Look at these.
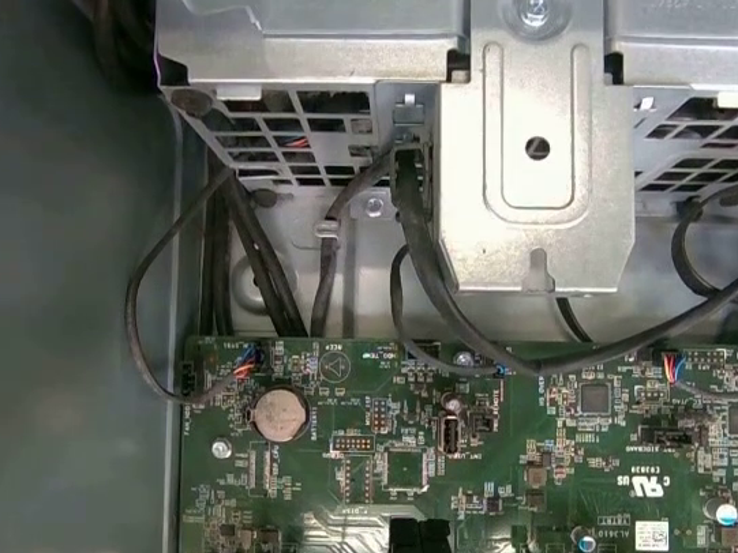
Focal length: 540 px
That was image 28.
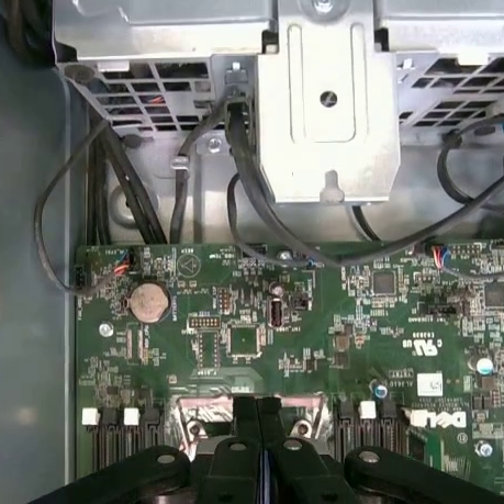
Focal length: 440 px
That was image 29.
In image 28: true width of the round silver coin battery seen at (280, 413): 21 mm
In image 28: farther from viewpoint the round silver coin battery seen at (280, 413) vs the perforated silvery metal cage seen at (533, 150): The round silver coin battery
